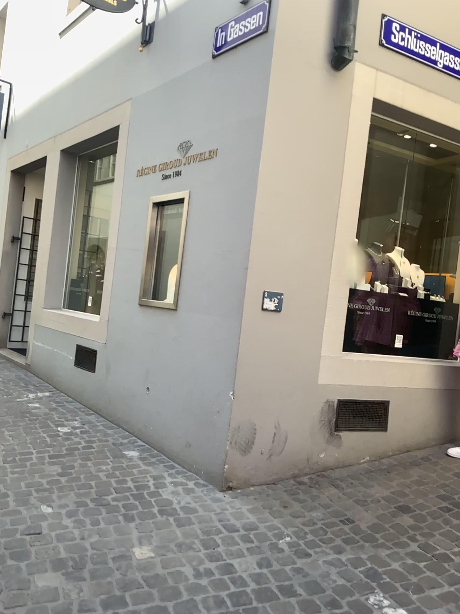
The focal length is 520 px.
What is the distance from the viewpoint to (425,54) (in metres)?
3.64

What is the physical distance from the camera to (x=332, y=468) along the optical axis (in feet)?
11.4

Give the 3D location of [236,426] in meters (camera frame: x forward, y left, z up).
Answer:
(3.13, -0.04, -0.72)

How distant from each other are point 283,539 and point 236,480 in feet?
2.01

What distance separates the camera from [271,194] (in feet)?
10.3

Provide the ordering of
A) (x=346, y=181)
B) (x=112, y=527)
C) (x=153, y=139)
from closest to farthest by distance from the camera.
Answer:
(x=112, y=527) < (x=346, y=181) < (x=153, y=139)

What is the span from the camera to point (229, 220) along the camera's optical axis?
3.25 m

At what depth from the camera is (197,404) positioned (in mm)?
3342

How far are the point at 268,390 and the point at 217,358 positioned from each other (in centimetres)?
37

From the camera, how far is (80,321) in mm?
4974

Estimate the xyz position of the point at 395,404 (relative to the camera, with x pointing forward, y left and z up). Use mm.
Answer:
(3732, -1191, -700)

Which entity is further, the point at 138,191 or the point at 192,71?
the point at 138,191

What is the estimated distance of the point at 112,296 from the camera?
4.36 metres

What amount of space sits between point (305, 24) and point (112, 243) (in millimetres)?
2303

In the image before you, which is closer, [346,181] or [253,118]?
[253,118]

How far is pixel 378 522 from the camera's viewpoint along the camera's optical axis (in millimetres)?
2804

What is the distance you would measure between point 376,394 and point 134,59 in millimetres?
3496

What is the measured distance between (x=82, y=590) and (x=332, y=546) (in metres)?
1.20

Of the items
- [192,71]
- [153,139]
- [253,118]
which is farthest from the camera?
[153,139]

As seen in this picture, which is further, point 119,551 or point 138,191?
point 138,191

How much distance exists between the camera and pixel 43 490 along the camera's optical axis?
286 centimetres

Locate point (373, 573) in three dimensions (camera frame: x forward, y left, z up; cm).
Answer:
(235, -65, -120)

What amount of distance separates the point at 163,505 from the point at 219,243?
1.59 metres
